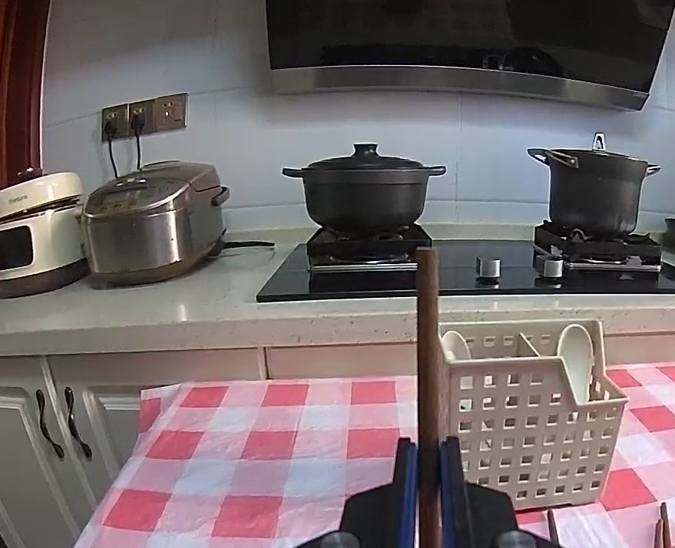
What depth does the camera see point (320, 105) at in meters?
1.122
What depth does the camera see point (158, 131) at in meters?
1.151
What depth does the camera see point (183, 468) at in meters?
0.445
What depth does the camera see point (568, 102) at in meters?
1.074
